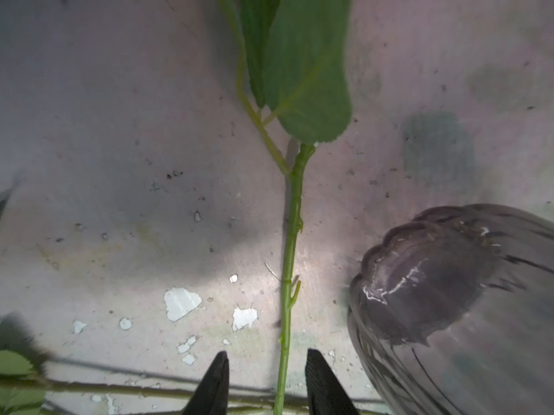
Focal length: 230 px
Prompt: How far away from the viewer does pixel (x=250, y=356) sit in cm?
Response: It's about 13.6 cm away.

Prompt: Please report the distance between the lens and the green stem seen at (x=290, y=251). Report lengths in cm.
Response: About 11.9 cm.

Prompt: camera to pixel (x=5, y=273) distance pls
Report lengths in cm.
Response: It's 10.2 cm away.

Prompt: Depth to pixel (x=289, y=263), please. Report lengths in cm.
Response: Its depth is about 12.1 cm.

